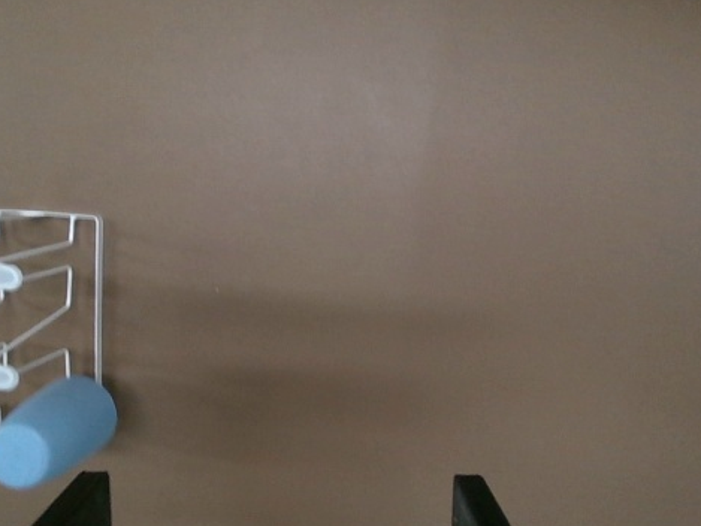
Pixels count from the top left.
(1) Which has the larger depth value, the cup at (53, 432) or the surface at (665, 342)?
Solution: The surface at (665, 342).
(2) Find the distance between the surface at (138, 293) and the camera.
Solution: ~0.583 m.
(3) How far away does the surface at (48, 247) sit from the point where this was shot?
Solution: ~0.571 m.
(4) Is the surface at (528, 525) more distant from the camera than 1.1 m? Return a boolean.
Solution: False
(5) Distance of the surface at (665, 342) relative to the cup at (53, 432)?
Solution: ~0.593 m.
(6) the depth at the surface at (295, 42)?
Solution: ~0.555 m.
